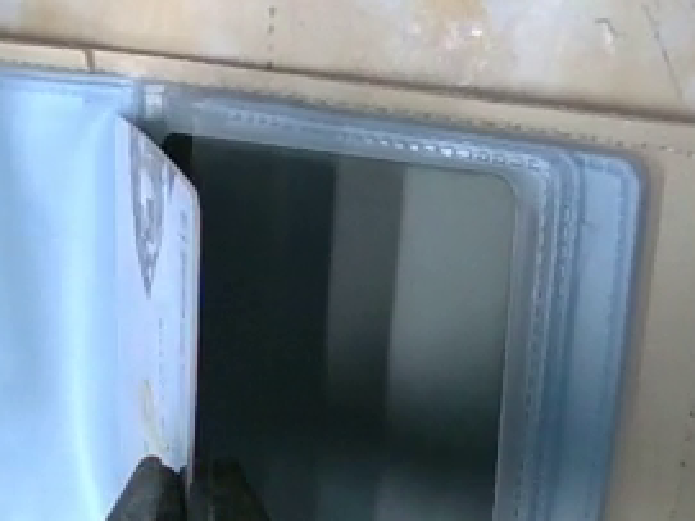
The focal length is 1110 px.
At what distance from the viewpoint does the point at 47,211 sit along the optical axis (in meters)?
0.18

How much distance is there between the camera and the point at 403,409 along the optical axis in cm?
14.2

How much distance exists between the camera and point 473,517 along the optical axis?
0.457 ft

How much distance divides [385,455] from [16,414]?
80 mm

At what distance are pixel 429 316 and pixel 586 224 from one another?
2.3cm

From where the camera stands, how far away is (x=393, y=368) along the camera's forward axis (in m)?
0.14

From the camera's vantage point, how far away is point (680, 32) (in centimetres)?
12.1

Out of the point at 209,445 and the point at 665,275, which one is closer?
the point at 665,275

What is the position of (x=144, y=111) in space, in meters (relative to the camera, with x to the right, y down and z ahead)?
(-0.030, -0.022, 0.161)

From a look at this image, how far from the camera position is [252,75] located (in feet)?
0.51

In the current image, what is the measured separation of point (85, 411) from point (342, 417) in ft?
0.18

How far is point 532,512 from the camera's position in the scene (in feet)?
0.44

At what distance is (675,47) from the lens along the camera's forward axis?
122mm

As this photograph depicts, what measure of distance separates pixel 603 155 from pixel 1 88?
0.10 metres

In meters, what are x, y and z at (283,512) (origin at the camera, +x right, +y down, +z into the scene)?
(-0.009, 0.036, 0.155)

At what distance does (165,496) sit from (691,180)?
2.60 inches

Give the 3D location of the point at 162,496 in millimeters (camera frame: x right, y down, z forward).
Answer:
(-21, 27, 123)

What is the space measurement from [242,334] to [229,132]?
0.03 metres

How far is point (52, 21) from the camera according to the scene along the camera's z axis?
17.8 cm
